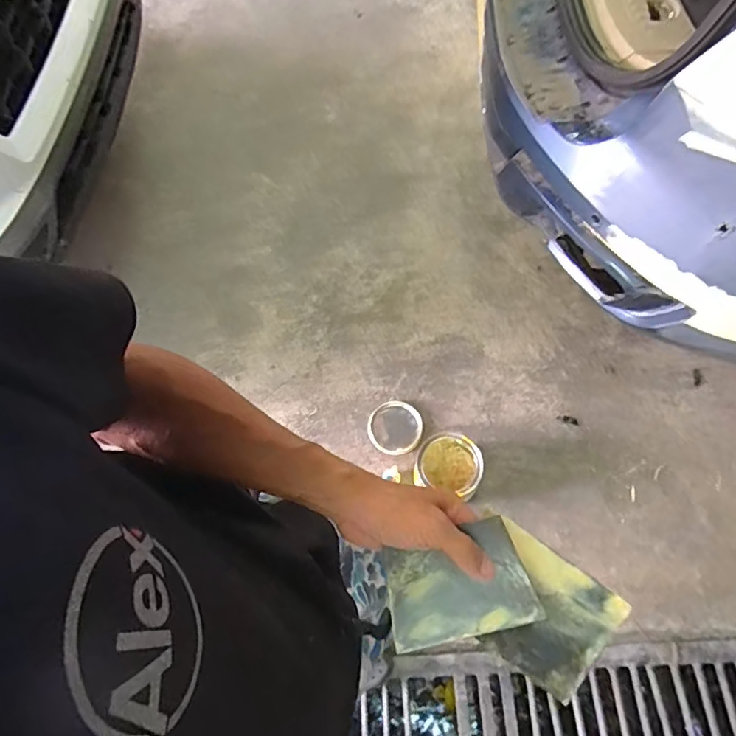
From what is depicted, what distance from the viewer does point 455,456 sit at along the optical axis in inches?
53.00

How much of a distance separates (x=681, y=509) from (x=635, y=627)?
0.318m

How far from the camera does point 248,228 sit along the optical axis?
1.657 meters

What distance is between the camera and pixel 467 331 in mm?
1530

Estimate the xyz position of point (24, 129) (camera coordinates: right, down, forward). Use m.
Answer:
(-0.767, -0.533, 1.142)

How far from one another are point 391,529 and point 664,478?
1.238 metres

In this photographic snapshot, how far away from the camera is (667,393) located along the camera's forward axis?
145.7cm

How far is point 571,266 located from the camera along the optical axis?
1022mm

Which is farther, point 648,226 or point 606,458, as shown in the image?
point 606,458

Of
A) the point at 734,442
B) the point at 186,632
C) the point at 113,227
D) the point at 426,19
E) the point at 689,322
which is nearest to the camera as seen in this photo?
the point at 186,632

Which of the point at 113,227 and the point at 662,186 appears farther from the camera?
the point at 113,227

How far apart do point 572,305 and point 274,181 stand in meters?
1.041

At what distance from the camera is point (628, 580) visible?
129.8cm

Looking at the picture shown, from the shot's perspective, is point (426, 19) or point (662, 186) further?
point (426, 19)

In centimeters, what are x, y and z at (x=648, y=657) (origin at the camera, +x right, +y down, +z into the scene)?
(68.3, 70.5, 124.4)

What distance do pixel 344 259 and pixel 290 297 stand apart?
209 mm

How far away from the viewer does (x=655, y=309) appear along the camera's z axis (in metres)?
0.872

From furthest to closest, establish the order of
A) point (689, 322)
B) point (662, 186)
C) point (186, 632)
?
point (689, 322) → point (662, 186) → point (186, 632)

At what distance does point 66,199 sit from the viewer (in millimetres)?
1235

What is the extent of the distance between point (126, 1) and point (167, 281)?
82.0cm

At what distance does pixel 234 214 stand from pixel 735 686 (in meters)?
1.893

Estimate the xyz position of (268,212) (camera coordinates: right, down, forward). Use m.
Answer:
(-0.324, -0.506, 1.666)

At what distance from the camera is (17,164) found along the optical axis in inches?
44.55
